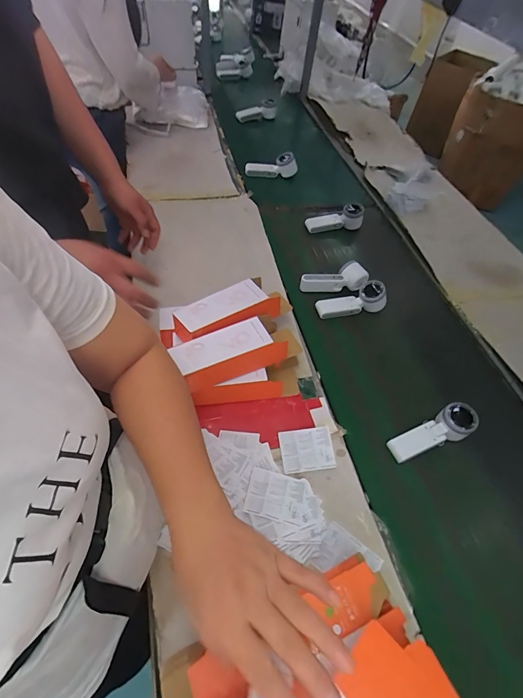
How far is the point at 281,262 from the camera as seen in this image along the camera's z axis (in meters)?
0.878

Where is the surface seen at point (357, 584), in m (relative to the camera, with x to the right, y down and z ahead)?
(0.116, 0.285, 0.415)

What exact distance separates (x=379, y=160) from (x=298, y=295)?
67.3 centimetres

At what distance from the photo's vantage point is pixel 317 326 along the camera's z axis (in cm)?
78.3

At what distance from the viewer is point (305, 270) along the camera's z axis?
2.814ft

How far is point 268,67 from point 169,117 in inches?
31.37

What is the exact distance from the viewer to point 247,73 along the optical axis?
155.6cm

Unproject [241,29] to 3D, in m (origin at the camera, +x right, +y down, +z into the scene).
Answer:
(-0.122, -1.964, 2.108)

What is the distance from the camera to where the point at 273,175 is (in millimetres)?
1129

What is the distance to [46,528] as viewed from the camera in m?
0.208

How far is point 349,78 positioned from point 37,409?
182.7 centimetres

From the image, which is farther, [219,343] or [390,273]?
[390,273]

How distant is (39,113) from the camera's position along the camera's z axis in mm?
538

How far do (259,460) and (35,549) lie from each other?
406 millimetres

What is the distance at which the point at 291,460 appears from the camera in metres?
0.581

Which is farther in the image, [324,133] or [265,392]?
[324,133]

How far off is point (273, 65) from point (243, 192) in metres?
1.084

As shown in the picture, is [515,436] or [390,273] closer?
[515,436]

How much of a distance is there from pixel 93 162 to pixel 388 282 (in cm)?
67.9

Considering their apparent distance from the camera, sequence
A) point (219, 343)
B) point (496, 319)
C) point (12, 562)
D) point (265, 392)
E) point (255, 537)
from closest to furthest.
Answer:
point (12, 562)
point (255, 537)
point (219, 343)
point (265, 392)
point (496, 319)

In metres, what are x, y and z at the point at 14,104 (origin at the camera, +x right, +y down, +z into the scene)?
(-0.381, -0.377, 0.530)

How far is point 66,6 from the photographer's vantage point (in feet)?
2.734

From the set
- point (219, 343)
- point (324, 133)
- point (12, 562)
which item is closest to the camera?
point (12, 562)
